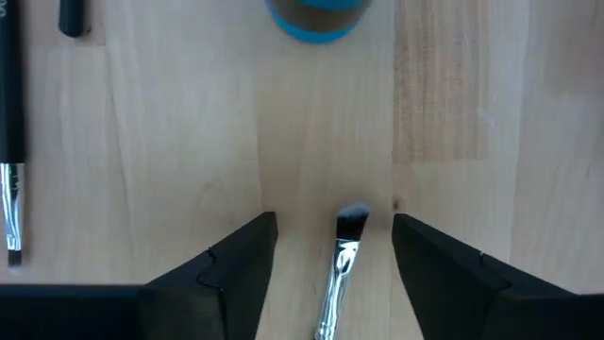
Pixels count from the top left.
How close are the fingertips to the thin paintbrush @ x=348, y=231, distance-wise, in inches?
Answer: approximately 0.6in
